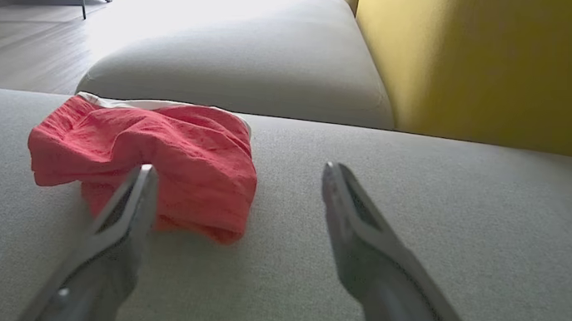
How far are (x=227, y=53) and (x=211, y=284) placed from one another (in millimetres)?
582

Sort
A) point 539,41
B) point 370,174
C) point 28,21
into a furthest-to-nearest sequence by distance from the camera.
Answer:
point 28,21 → point 539,41 → point 370,174

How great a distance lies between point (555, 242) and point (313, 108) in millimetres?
413

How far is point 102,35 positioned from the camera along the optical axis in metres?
2.152

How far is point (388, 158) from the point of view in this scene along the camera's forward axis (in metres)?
0.440

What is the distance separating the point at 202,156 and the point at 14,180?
0.619ft

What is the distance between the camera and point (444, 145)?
0.501m

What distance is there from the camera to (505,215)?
37.6 cm

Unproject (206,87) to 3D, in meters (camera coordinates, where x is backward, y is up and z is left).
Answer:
(-0.699, 0.127, 0.139)

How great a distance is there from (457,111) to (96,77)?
59.7 centimetres

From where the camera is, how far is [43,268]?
0.257 m

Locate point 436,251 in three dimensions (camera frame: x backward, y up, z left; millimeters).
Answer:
(-319, -66, -109)

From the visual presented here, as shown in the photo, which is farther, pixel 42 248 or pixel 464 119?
pixel 464 119

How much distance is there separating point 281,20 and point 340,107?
448mm

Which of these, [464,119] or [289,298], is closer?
[289,298]

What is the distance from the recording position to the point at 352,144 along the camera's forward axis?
46.0 centimetres

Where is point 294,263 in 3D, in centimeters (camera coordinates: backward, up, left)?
(-28.9, -7.1, -0.5)

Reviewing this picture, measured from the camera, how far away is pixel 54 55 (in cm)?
178.2

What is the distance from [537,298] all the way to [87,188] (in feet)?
1.016

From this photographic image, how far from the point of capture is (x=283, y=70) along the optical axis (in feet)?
2.408

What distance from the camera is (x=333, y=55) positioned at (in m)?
0.848

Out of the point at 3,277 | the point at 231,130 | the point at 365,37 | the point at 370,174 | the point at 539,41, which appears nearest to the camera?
the point at 3,277

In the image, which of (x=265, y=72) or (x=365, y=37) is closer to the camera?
(x=265, y=72)
